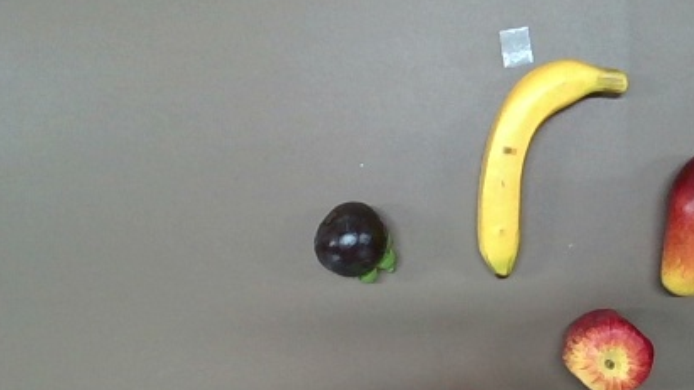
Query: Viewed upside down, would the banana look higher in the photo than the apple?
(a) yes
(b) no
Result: (b) no
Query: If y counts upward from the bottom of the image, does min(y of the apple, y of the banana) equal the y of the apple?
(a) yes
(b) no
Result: (a) yes
